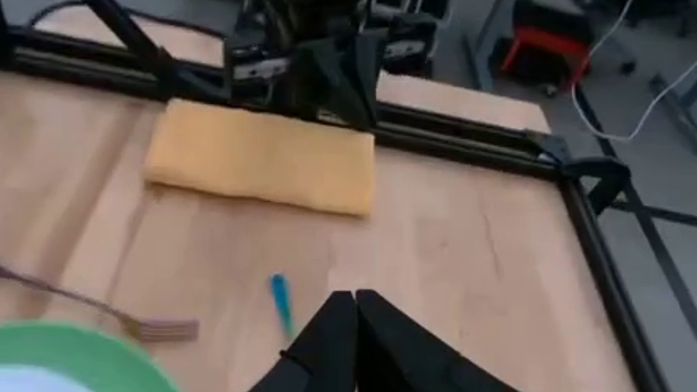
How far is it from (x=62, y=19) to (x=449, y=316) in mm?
611

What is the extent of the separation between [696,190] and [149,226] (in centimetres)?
264.8

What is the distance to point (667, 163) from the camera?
2.56 meters

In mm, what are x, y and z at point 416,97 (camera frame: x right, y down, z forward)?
(93, -137, 739)

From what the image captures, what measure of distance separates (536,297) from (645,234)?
6.124 feet

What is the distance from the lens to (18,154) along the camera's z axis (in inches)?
19.57

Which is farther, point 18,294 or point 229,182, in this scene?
point 229,182

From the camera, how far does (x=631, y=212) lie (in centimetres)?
222.0

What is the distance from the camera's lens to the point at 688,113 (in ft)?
9.40

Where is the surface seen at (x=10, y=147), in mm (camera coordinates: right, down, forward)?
(-350, -50, 501)

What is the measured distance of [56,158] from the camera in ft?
1.67

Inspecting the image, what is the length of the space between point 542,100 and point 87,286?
2.62 metres

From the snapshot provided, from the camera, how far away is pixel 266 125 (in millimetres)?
589

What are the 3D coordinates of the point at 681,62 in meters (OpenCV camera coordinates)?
(2.046, -0.817, 3.387)

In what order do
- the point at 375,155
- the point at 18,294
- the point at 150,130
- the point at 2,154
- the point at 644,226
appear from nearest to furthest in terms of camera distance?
1. the point at 18,294
2. the point at 2,154
3. the point at 150,130
4. the point at 375,155
5. the point at 644,226

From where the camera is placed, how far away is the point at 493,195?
648mm

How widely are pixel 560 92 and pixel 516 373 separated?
8.523ft

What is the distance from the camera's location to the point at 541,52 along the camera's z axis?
2.66 metres

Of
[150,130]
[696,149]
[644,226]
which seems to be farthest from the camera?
[696,149]

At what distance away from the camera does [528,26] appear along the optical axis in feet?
8.38

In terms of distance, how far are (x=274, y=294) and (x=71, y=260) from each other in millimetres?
183

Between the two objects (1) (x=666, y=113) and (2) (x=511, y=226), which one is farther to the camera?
(1) (x=666, y=113)

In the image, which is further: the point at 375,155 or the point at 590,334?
the point at 375,155
